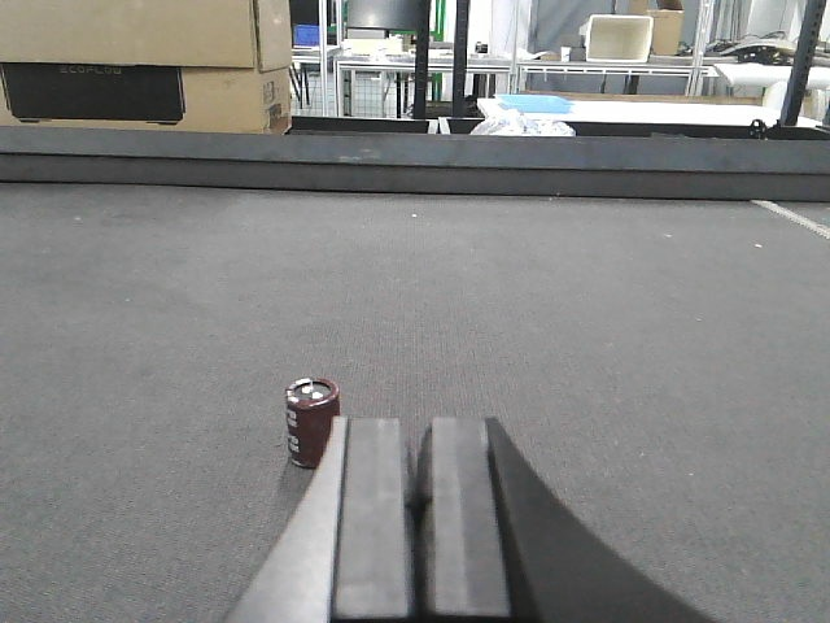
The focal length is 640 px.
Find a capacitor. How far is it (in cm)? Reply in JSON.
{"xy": [309, 421], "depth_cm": 36.1}
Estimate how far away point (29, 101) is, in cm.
88.9
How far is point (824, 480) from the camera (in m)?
0.370
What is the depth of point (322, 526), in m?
0.088
